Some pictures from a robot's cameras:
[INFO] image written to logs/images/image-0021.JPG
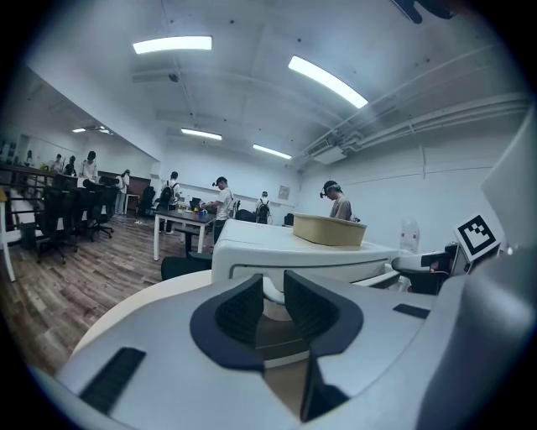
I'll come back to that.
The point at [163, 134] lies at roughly three hundred two centimetres from the camera.
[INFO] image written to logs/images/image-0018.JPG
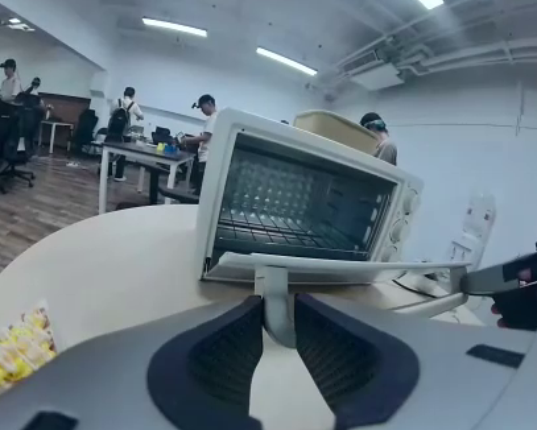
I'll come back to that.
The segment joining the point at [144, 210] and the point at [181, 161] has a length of one hundred fifty-seven centimetres.
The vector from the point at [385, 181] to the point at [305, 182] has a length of twenty-four centimetres.
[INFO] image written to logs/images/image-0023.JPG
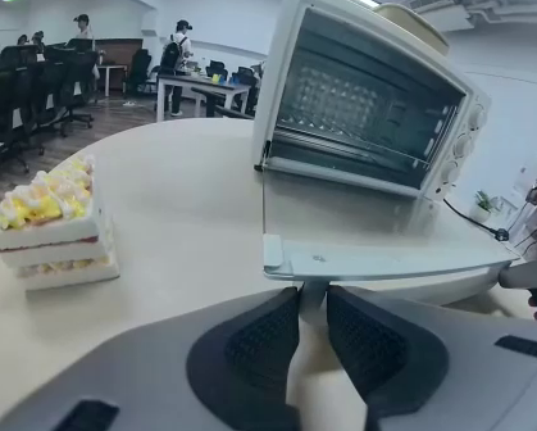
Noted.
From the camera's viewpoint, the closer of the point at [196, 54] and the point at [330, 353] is the point at [330, 353].
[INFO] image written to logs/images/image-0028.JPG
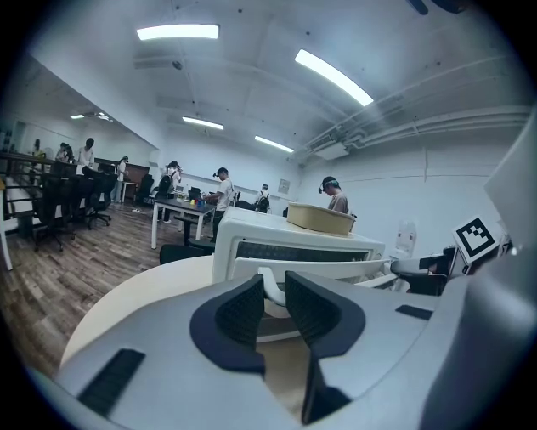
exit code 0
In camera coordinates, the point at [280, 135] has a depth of three hundred sixty centimetres.
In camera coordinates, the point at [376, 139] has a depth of one hundred eighty-three centimetres.
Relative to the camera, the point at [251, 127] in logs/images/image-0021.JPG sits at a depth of three hundred twenty-two centimetres.
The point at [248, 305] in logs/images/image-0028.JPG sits eight centimetres from the camera.
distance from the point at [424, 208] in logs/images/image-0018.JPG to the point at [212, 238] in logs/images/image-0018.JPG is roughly two hundred eighty-three centimetres
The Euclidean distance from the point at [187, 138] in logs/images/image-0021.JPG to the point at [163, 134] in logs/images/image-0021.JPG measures eighty centimetres.
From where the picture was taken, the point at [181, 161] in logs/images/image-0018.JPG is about one hundred ninety-one centimetres away.
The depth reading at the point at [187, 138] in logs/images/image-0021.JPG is three hundred fifty-three centimetres.
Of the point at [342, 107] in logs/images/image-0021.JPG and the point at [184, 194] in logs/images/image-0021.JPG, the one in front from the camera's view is the point at [342, 107] in logs/images/image-0021.JPG.
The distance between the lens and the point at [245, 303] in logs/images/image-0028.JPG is eight centimetres.
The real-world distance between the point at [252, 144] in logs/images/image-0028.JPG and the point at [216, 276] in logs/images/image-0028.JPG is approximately four hundred eighty-four centimetres.
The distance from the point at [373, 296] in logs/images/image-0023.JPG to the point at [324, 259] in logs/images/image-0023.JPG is three centimetres.
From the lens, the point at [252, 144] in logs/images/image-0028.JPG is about four hundred twenty centimetres away.
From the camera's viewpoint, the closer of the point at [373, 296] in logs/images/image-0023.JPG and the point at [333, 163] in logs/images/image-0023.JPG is the point at [373, 296] in logs/images/image-0023.JPG.
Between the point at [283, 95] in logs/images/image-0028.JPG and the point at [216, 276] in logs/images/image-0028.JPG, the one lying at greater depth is the point at [283, 95] in logs/images/image-0028.JPG.
